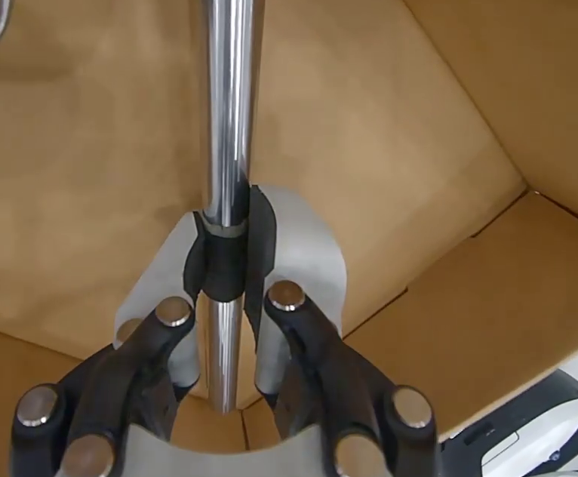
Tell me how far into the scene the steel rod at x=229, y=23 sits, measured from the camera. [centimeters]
Roughly 7.6 cm
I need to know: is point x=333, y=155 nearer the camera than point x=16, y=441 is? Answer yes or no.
No
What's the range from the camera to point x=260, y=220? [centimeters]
Roughly 10.8 cm
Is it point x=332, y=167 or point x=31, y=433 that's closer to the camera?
Point x=31, y=433
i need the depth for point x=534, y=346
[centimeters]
Roughly 16.0 cm
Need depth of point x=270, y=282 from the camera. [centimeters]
Roughly 9.5 cm
